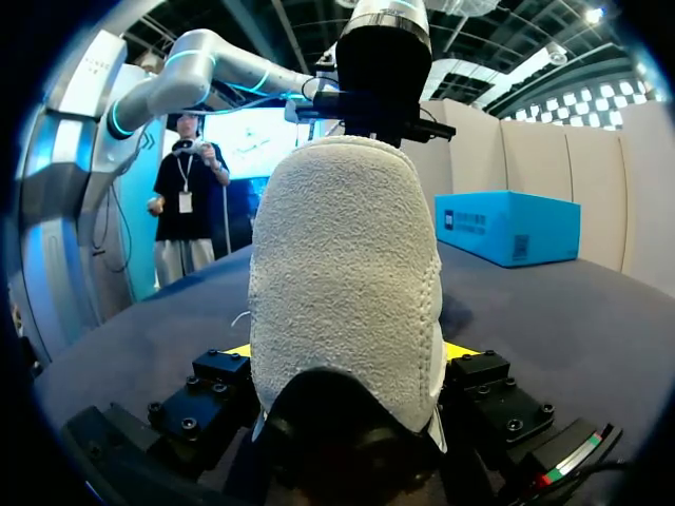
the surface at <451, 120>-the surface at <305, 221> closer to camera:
The surface at <305, 221>
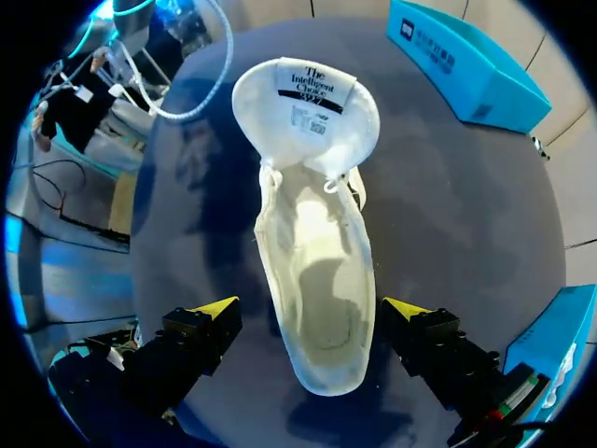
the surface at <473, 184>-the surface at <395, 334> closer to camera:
The surface at <395, 334>
